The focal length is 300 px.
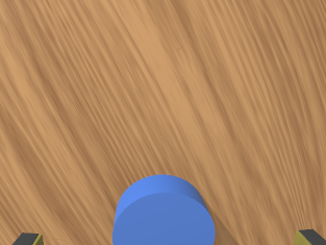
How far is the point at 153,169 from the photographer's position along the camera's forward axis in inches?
6.53

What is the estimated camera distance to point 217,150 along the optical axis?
167 millimetres

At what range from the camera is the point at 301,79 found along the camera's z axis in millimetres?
163

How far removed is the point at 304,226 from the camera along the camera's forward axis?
18.2 centimetres

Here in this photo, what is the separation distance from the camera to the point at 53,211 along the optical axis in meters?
0.17

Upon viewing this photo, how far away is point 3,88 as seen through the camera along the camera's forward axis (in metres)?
0.15

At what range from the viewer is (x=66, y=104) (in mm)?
156
